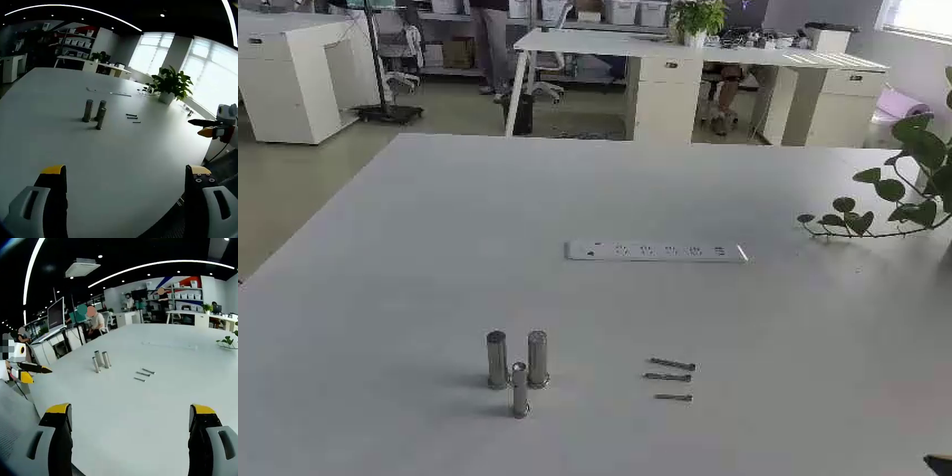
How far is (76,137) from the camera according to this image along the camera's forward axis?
26.0 cm

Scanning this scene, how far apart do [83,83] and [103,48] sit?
518.0cm

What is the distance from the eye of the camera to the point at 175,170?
0.844ft

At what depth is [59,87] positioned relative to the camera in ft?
1.82

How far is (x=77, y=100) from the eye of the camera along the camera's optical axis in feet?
1.55

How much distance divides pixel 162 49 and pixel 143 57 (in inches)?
33.07

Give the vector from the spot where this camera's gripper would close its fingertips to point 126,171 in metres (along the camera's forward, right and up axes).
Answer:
(0.103, 0.007, -0.059)

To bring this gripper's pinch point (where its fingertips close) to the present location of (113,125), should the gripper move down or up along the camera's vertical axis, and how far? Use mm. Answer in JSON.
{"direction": "up", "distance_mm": 38}

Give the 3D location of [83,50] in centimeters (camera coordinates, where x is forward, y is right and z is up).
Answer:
(417.1, -175.4, 337.9)

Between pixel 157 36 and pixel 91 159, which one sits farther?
pixel 157 36

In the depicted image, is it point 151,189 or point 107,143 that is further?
point 107,143

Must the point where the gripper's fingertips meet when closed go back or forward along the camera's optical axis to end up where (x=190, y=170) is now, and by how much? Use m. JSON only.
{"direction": "back", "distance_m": 0.036}

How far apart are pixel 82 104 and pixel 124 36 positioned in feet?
17.73

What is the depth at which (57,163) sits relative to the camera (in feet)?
0.56

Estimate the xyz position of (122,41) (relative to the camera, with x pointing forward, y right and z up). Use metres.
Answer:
(4.160, 0.136, 3.834)

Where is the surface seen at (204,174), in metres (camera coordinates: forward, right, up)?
(0.064, 0.079, -0.052)

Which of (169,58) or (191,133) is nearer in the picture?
(191,133)

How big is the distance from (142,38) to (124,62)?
1.36 m

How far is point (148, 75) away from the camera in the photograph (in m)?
3.09

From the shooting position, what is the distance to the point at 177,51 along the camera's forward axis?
2120 millimetres

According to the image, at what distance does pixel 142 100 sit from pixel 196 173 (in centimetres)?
88.0

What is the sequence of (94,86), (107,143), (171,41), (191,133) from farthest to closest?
1. (171,41)
2. (94,86)
3. (191,133)
4. (107,143)

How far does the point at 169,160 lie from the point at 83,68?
325.9 centimetres

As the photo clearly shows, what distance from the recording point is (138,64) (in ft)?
11.29

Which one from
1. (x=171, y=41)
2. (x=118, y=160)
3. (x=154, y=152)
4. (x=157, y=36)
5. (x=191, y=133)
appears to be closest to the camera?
(x=118, y=160)

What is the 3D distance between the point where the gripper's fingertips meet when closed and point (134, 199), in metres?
0.10

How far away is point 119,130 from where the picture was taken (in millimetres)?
365
